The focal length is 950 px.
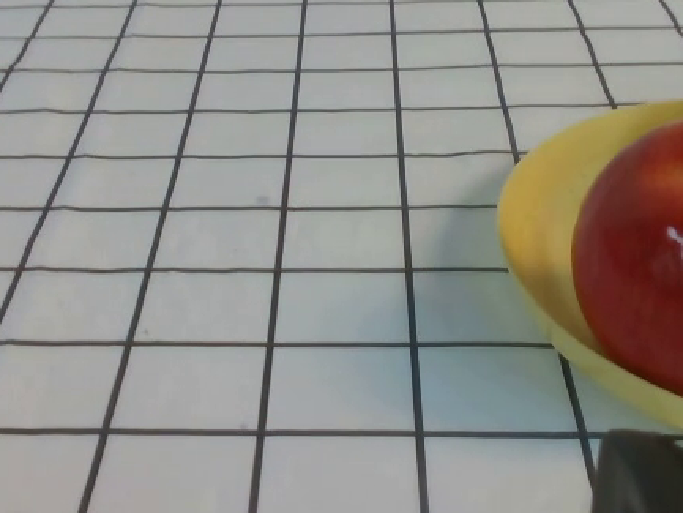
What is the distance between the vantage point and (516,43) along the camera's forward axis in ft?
1.612

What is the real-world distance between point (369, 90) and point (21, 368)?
221mm

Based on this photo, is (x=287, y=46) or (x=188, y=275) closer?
(x=188, y=275)

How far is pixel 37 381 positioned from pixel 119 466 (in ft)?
0.163

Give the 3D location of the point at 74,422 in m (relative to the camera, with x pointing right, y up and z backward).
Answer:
(-0.083, -0.052, -0.294)

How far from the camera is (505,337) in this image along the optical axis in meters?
0.320

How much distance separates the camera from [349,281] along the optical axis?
0.345 meters

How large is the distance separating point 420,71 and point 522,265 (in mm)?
171

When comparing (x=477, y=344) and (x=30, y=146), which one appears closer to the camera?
(x=477, y=344)

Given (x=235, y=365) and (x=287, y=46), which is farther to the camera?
(x=287, y=46)

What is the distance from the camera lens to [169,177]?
0.404m

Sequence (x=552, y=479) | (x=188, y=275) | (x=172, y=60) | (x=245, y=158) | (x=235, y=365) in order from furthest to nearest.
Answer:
1. (x=172, y=60)
2. (x=245, y=158)
3. (x=188, y=275)
4. (x=235, y=365)
5. (x=552, y=479)

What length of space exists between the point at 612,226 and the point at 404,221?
0.375ft

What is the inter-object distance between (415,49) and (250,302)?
0.207m

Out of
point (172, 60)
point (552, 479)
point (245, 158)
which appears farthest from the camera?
point (172, 60)

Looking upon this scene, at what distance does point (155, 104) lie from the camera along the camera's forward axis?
1.490 feet

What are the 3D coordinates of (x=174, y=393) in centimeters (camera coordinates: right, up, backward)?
(-5.4, -4.4, -30.3)

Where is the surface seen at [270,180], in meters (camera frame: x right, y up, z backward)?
(-0.030, 0.032, -0.399)

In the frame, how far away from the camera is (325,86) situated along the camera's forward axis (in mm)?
463

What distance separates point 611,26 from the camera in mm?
502

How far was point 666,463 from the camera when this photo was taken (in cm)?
10.2

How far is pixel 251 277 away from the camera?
0.349m

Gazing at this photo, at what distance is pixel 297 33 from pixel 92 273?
0.695 ft
